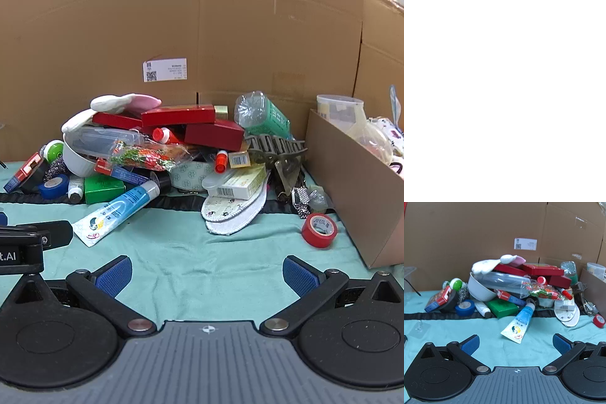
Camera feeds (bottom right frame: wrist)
Input: At what distance from the camera does the green box @ (503, 308) appear? Roughly is fine.
Output: Approximately 30cm.
Input: In this picture, how far from the camera is the blue tape roll @ (465, 308)? Roughly is fine.
Output: Approximately 30cm.
Input: How far does the camera sit from the white bowl @ (480, 290)? Roughly is fine.
Output: Approximately 31cm.
Input: In this picture, how far from the camera is the blue-white tube @ (520, 323)? Roughly is fine.
Output: Approximately 27cm.
Input: The surface at (598, 288) is it farther from camera than the surface at (471, 367)? Yes or no?
Output: Yes.
Input: Where along the depth axis is the surface at (448, 262), counting from the camera? Roughly is fine.
Output: Approximately 36cm.
Input: How far is the surface at (523, 348) from where the picture was taken? Roughly is fine.
Output: Approximately 22cm.
Input: The blue tape roll @ (465, 308) to the blue-white tube @ (520, 323), how far? Roughly is fine.
Output: Approximately 15cm.
